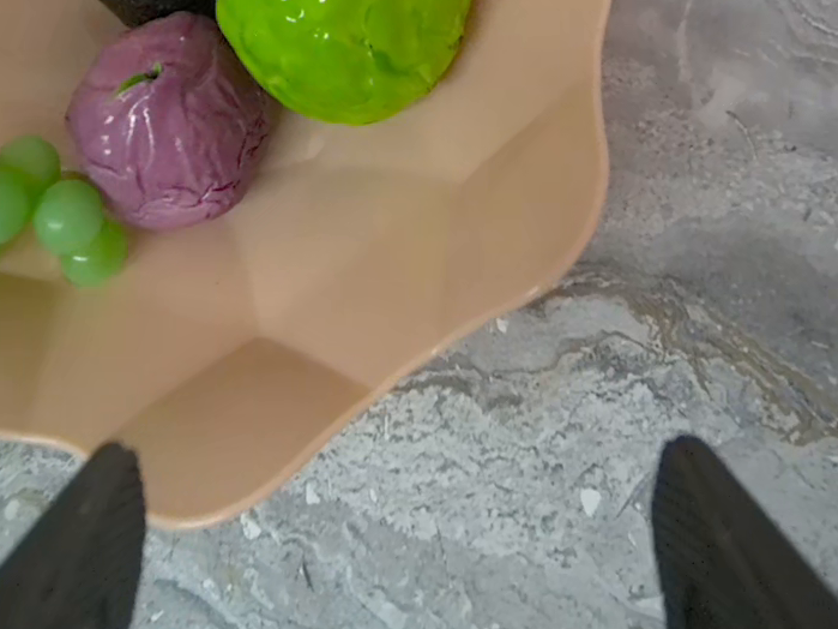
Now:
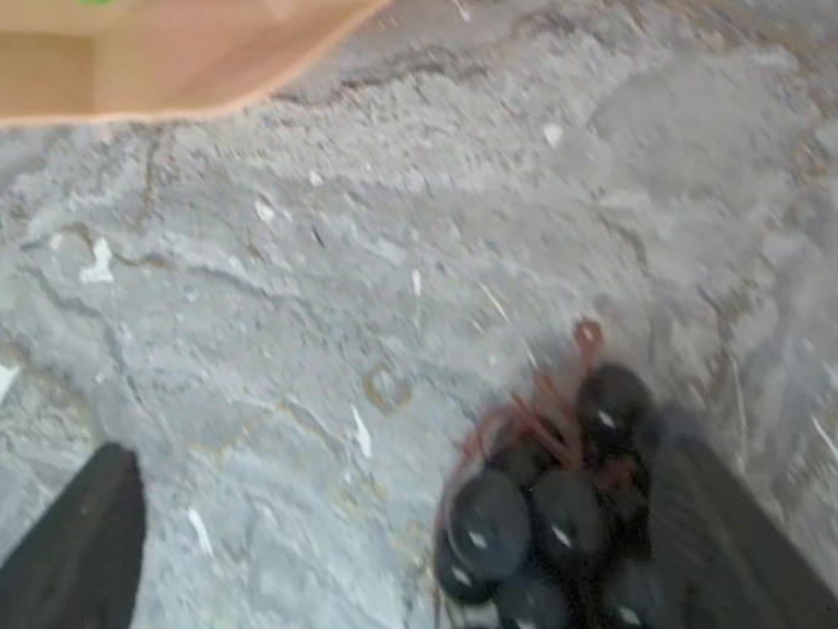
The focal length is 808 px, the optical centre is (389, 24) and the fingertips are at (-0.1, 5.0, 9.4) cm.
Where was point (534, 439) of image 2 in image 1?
out of view
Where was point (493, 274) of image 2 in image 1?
out of view
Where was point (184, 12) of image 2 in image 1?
[169, 281]
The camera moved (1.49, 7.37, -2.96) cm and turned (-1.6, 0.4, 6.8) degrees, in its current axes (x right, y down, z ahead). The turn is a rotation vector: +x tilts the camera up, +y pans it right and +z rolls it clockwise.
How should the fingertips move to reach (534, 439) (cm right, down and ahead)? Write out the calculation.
In image 1: out of view, so can't triangulate
Estimated depth ~ 20.2 cm
Right of the camera ~ 3.6 cm
Down from the camera ~ 9.8 cm
Offset = (right, down, depth) - fingertips = (3.6, 9.8, 20.2) - (-0.1, 5.0, 9.4) = (3.7, 4.8, 10.8) cm
Is that point where the fingertips would close? no
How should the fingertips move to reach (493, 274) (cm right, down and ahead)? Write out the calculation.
In image 1: out of view, so can't triangulate
Estimated depth ~ 23.7 cm
Right of the camera ~ 3.1 cm
Down from the camera ~ 6.9 cm
Offset = (right, down, depth) - fingertips = (3.1, 6.9, 23.7) - (-0.1, 5.0, 9.4) = (3.2, 1.9, 14.3) cm
Is that point where the fingertips would close? no
